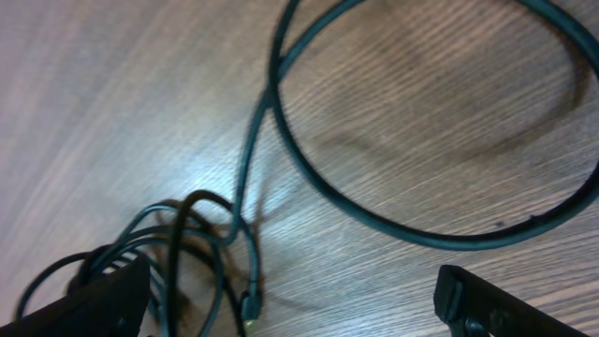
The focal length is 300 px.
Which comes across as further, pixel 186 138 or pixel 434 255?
pixel 186 138

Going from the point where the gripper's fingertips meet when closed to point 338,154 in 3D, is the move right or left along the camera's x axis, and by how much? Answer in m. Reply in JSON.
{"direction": "right", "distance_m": 0.025}

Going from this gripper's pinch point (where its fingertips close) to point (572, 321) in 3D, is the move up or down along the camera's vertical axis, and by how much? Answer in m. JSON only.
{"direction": "down", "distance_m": 0.038}

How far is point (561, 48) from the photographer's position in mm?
128

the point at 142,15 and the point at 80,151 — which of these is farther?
the point at 80,151

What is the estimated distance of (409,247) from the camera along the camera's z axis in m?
0.170

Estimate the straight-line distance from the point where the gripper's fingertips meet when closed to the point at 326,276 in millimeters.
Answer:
109

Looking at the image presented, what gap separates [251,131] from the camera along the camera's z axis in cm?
19.8

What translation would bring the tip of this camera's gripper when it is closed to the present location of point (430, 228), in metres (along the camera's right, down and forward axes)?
(0.073, -0.002, 0.069)

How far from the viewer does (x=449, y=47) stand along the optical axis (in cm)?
14.5

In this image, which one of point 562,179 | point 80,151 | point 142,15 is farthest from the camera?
point 80,151

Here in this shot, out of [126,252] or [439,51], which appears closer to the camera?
[439,51]

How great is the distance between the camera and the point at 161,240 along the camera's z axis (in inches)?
9.86

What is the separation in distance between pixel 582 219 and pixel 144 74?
28.0 cm

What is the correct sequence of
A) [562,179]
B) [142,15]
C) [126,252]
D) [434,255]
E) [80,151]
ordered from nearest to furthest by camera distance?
[562,179]
[434,255]
[142,15]
[126,252]
[80,151]

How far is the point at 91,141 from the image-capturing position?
273 millimetres

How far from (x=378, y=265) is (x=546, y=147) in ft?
0.337

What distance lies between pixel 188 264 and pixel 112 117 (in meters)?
0.139

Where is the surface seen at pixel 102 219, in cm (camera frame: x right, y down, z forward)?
(-18.5, 4.9, 28.6)

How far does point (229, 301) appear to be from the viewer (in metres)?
0.233

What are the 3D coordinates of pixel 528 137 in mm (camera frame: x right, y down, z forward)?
(107, -14, 138)

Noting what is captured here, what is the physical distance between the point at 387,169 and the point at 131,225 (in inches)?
8.84

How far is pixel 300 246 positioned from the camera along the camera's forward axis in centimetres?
19.9

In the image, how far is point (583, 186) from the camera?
13.1cm

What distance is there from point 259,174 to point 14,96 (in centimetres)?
30.2

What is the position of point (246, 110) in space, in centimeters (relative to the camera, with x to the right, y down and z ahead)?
(-3.3, -3.7, 19.9)

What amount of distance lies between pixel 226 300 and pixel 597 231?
0.229m
